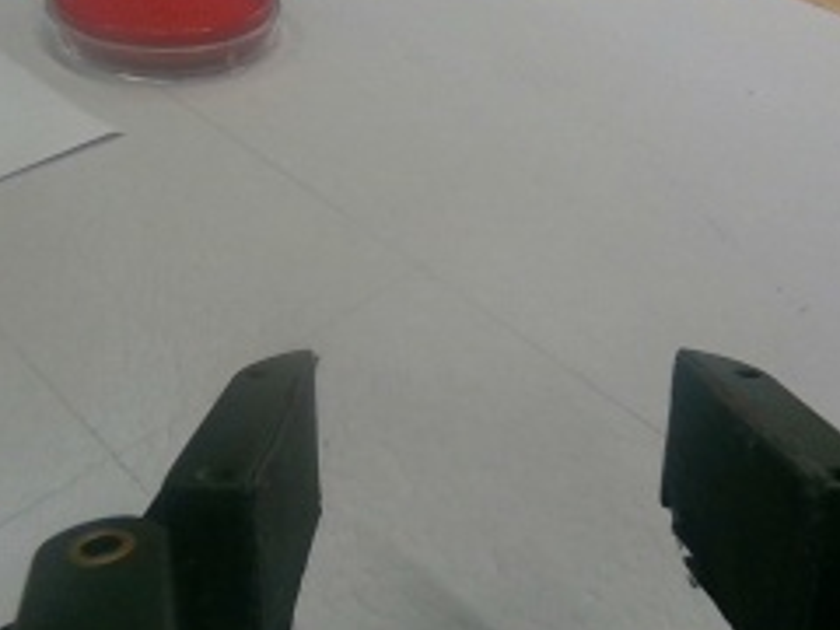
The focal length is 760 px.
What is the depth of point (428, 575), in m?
0.144
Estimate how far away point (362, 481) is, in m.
0.157
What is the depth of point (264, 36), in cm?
27.3
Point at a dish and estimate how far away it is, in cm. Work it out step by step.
Position in the image: (162, 8)
Edges: (50, 10), (274, 10)
Size in pixels = 274 - 50 = 224 px
Real size ~ 7.4 cm
Distance from the camera = focal length * real size / size in pixels = 760 * 7.4 / 224 = 25.1 cm
